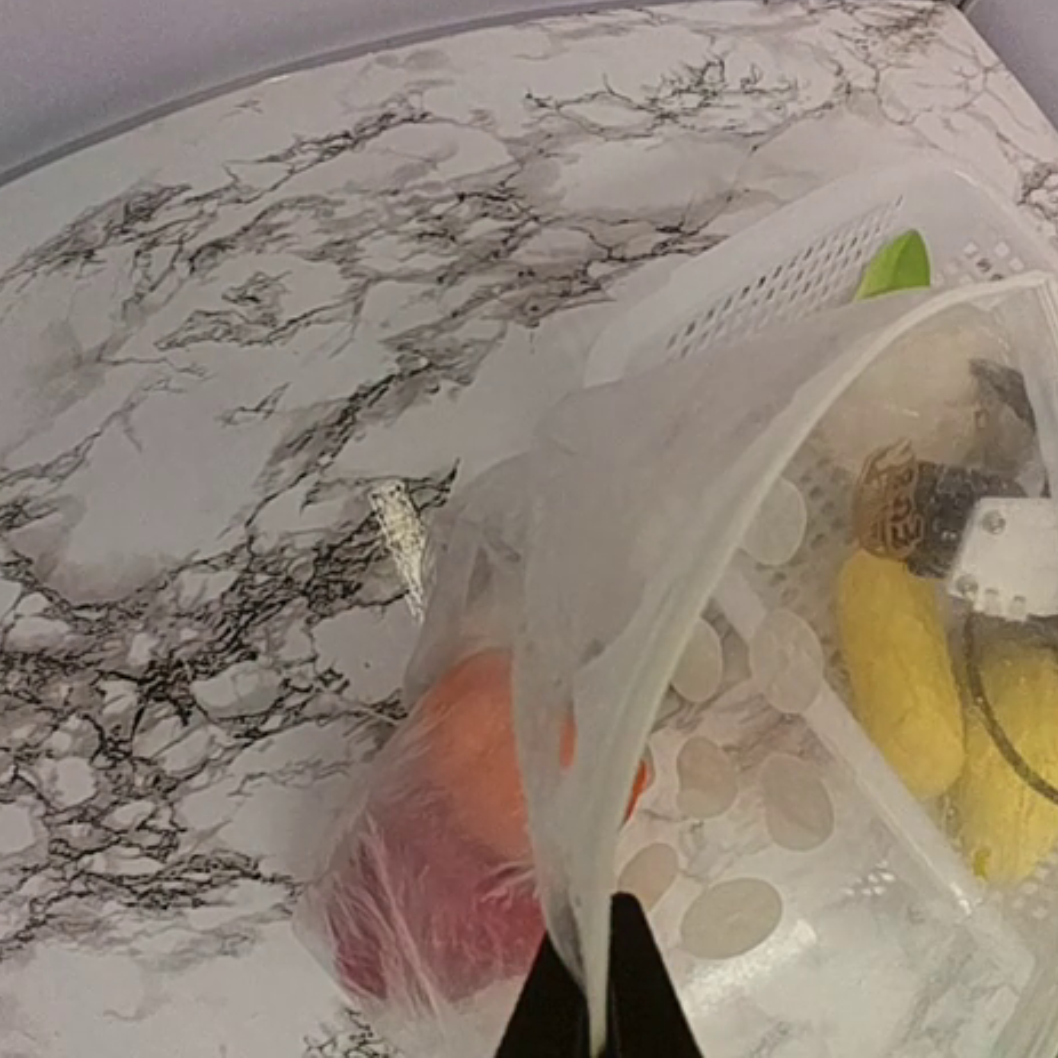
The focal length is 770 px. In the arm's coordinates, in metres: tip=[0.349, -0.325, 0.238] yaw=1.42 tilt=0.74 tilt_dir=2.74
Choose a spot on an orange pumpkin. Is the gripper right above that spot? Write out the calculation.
Orange pumpkin: pixel (476, 750)
Going straight down, the gripper lands at: (508, 830)
Offset right in the image ≈ -0.009 m
Offset up in the image ≈ 0.023 m
Image right, in the arm's axes = (cos(yaw), sin(yaw)) = (cos(1.42), sin(1.42)) = (0.150, 0.989)
Image up, in the arm's axes = (-sin(yaw), cos(yaw)) = (-0.989, 0.150)
Move = offset right × image right + offset up × image up = -0.009 × (0.150, 0.989) + 0.023 × (-0.989, 0.150) = (-0.024, -0.005) m
New position = tip + move = (0.349, -0.325) + (-0.024, -0.005) = (0.325, -0.330) m
Length of the move = √((-0.024)² + (-0.005)²) = 0.025 m
Lined up (within 0.02 m)? 0.025 ≥ 0.02, so no
